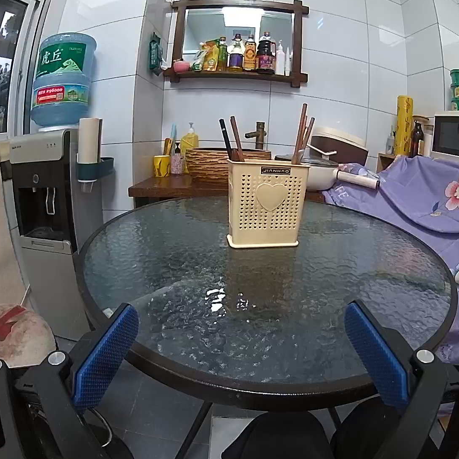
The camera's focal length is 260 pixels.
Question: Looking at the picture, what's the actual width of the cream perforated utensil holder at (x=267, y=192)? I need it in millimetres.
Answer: About 137 millimetres.

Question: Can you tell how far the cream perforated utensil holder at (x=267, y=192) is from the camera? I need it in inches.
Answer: About 17.4 inches.

